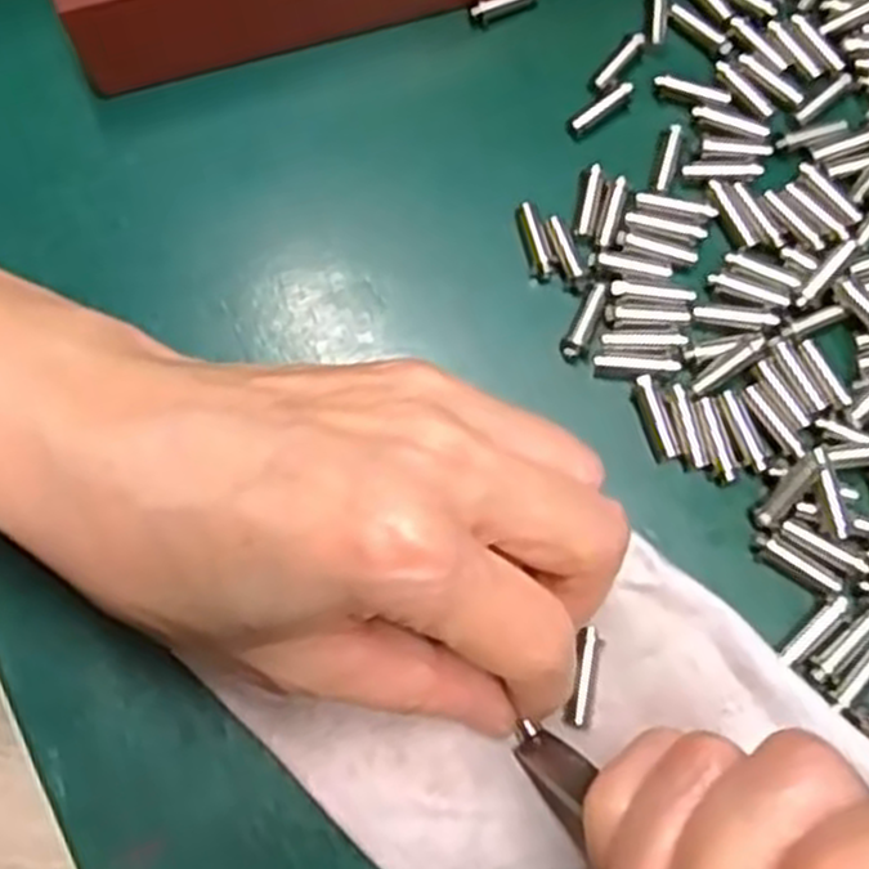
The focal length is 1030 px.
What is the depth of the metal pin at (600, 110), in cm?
28.3
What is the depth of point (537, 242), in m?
0.27
